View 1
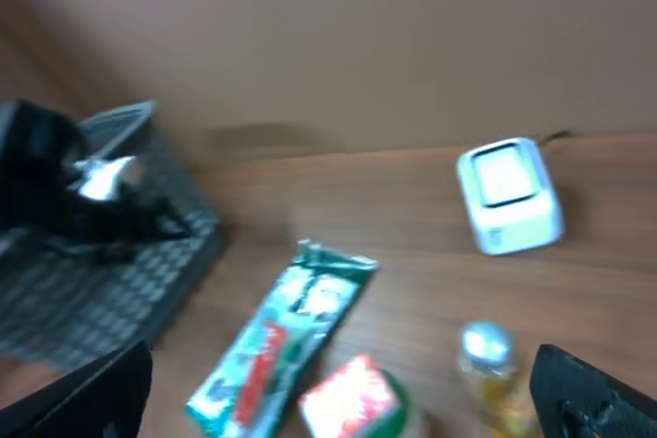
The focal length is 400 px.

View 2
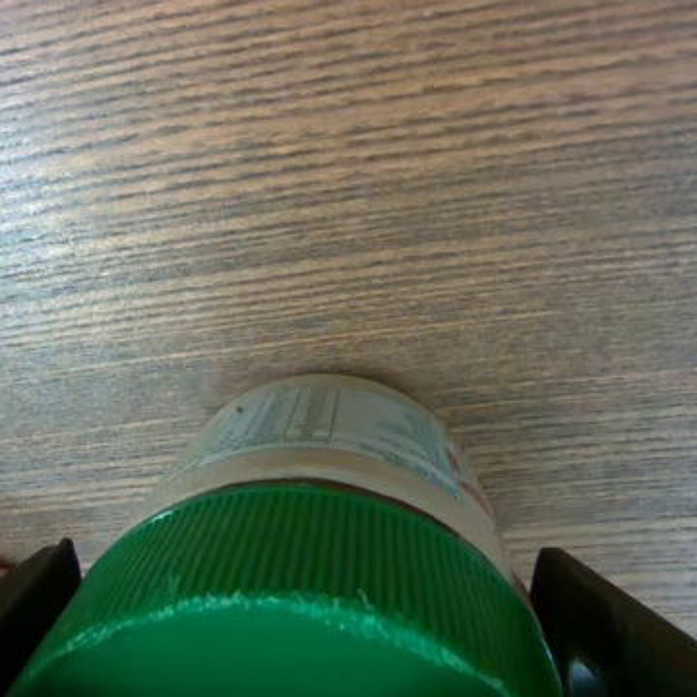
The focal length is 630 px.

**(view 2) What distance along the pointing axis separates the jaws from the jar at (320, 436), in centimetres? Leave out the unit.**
1.1

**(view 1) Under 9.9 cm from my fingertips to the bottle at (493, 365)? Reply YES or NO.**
NO

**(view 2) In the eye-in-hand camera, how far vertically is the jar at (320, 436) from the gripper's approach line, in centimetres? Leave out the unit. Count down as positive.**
-1.8

